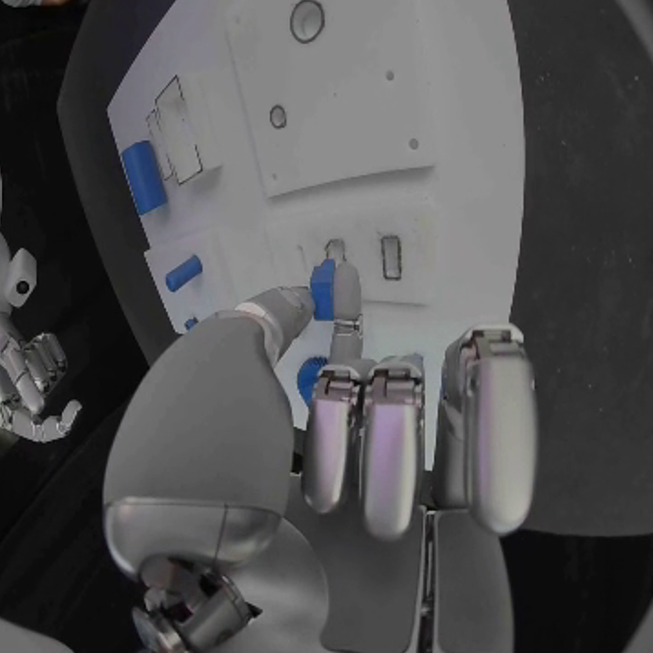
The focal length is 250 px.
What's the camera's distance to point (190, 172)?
16.4 centimetres

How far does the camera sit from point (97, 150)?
24.0 centimetres

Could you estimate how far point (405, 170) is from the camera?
12.8 centimetres

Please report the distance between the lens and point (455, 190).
12.1 centimetres

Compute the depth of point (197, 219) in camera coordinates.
21.4 centimetres

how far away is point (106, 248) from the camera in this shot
36.1 centimetres

